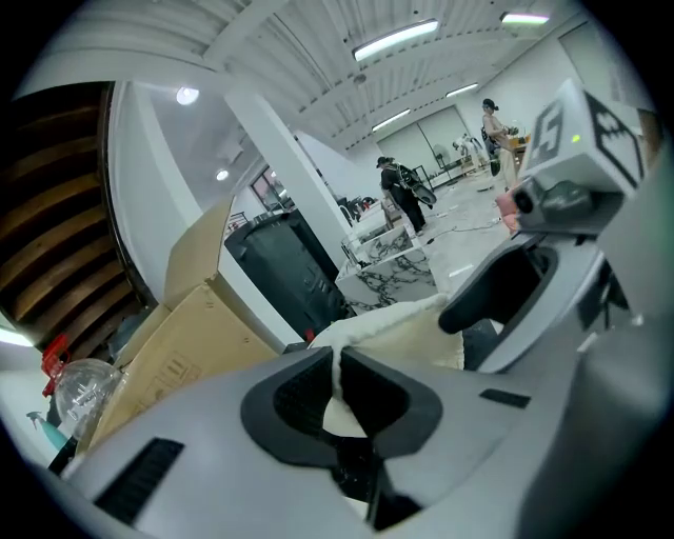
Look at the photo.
Operator: Of pixel (303, 344) and pixel (246, 217), which one is farther from the camera? Reply in plain English.
Robot: Depth comparison of pixel (246, 217) and pixel (303, 344): the farther is pixel (246, 217).
Operator: What is the depth value of pixel (400, 144)? No need to be exact. Reply in plain English.
Robot: Looking through the camera, pixel (400, 144) is about 4.2 m away.
Operator: Estimate depth: pixel (308, 162). No need to be exact. Reply in plain English.
Robot: The depth of pixel (308, 162) is 1.1 m.
Operator: Hey, which is nearer the camera, pixel (347, 150) or pixel (187, 244)? Reply in plain English.
Robot: Of pixel (347, 150) and pixel (187, 244), nearest the camera position is pixel (187, 244).
Operator: Give me the range from the camera to pixel (323, 155). No need to be exact. Reply in plain English.
Robot: Looking through the camera, pixel (323, 155) is about 4.9 m away.
